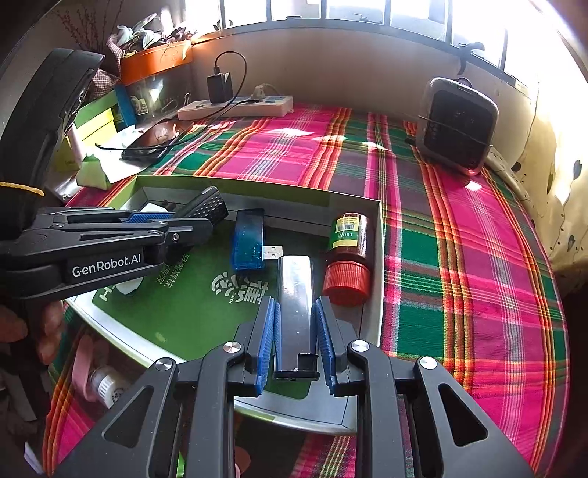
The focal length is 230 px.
Operator: Along the viewing direction, how far away is the dongle at (249, 239) (inches)?
Robot: 6.1
Operator: Along the viewing direction, how far away is the flat dark metallic bar at (296, 287) (inches)?
Robot: 5.1
Operator: Along the viewing direction, how far away is the bottle at (349, 253) (inches)?
Robot: 5.1
Operator: Along the viewing direction, how far away is the point at (166, 149) (inches)?
Robot: 11.5
Operator: Along the viewing direction, how far away is the point at (200, 368) (inches)?
Robot: 2.6
Operator: Along the viewing direction, how far away is the point at (465, 152) (inches)?
Robot: 9.1
